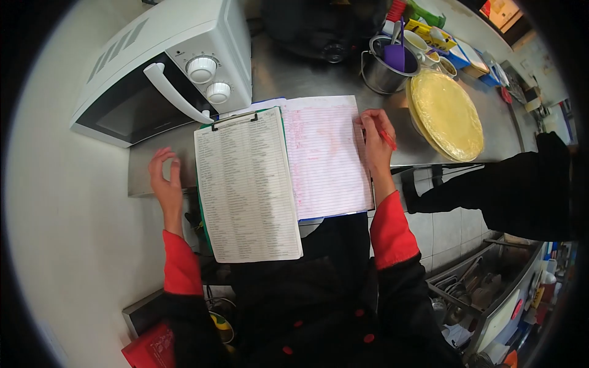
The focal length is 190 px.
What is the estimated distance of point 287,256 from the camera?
390 millimetres

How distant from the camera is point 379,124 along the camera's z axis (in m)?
0.343

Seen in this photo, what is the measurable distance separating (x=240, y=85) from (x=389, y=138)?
0.310 m

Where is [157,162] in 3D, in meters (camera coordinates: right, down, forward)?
(-0.294, -0.065, 0.320)

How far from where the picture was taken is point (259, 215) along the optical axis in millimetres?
392

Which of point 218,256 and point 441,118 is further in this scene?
point 218,256

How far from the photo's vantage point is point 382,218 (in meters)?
0.355

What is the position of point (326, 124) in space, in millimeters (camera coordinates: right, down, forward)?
(68, -152, 394)

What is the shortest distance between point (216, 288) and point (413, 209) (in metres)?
1.283

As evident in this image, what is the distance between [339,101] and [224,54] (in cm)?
27.3

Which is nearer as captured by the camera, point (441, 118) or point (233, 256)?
point (441, 118)

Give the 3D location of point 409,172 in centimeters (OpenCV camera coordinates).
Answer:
(83.8, -15.6, 120.2)

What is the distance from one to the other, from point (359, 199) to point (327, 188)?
2.93 inches

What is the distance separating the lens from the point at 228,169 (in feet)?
1.301

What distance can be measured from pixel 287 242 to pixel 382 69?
464mm

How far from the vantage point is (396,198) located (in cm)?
34.6

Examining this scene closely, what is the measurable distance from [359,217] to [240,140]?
0.433 m

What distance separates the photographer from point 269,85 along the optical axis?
1.391 feet

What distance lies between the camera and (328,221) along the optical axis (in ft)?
1.987

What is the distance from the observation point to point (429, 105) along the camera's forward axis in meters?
0.289
